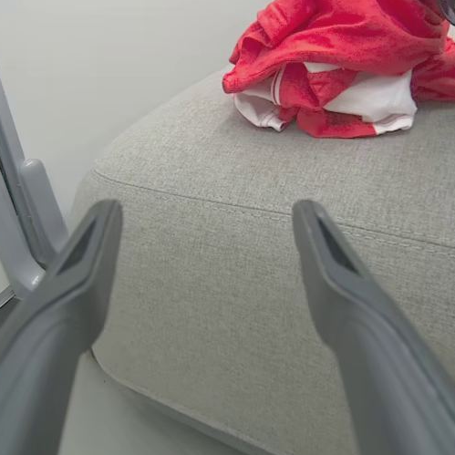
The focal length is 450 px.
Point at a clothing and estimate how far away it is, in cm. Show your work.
Pixel: (348, 38)
Edge pixels: (223, 88), (441, 14)
Apparent size = sqrt((441 - 223)^2 + (88 - 14)^2) = 230 px
Real size ≈ 16.5 cm
Depth = focal length * real size / apparent size = 450 * 16.5 / 230 = 32.3 cm
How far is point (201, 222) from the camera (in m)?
0.32
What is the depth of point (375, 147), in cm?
31.0
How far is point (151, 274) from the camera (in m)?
0.34
